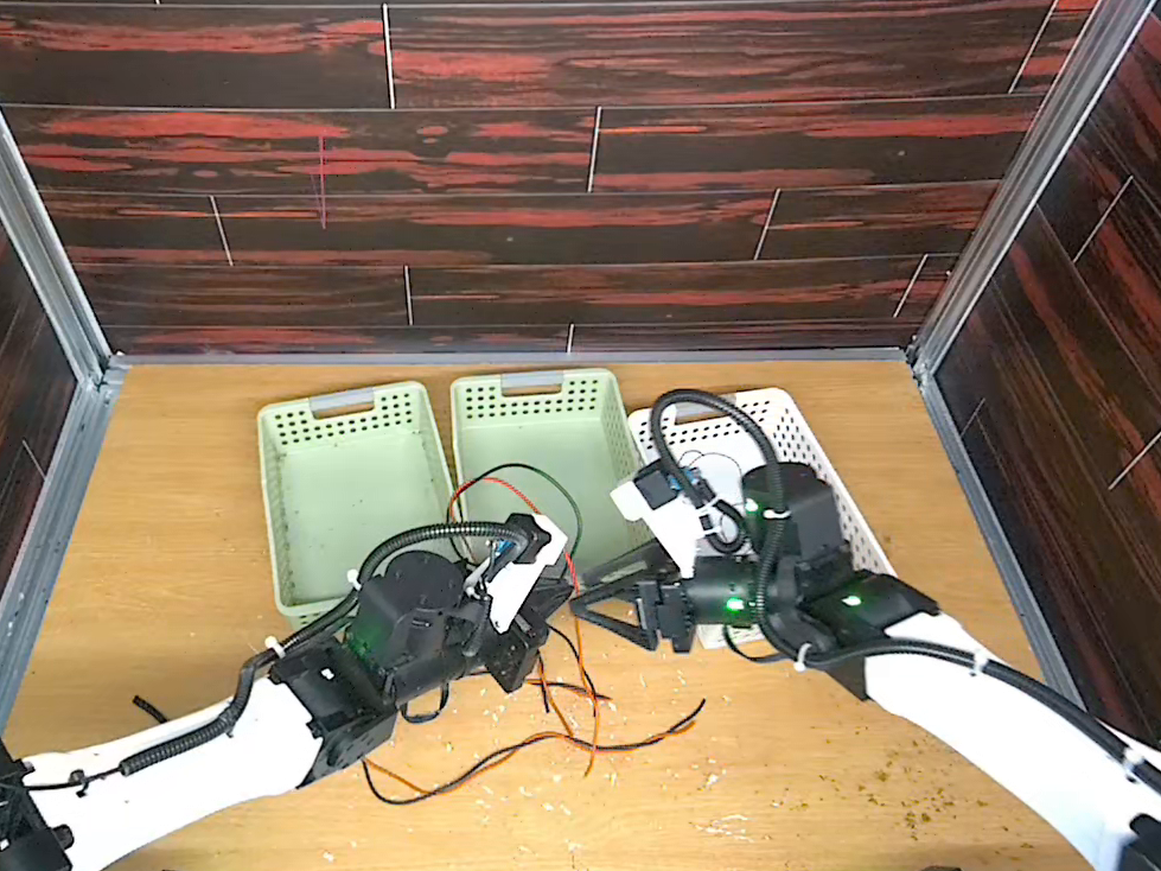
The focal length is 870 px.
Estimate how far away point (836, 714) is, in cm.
90.8
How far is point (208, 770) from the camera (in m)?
0.51
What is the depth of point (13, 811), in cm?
45.8
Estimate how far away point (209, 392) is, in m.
1.22
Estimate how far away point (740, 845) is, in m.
0.82
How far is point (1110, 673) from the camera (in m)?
0.91
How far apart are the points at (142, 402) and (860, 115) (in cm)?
96.6
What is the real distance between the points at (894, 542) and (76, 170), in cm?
105.4
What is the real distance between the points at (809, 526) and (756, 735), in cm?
35.6
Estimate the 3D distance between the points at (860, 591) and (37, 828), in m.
0.54
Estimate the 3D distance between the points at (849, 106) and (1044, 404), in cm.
41.0
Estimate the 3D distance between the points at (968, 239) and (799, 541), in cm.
69.1
